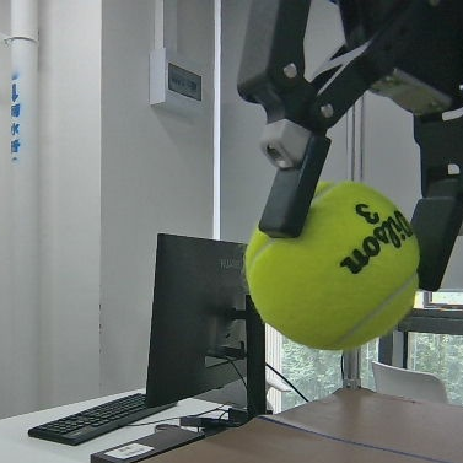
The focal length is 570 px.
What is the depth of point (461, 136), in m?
0.23
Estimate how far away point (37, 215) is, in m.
2.54
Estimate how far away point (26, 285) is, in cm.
252.6
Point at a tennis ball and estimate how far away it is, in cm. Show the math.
Location: (333, 287)
Endpoints: (265, 321), (406, 220)
Apparent span = √((406 - 265)² + (321 - 220)²) = 173 px
Real span ≈ 6.5 cm
Depth = focal length · real span / apparent span = 570 · 6.5 / 173 = 21.4 cm
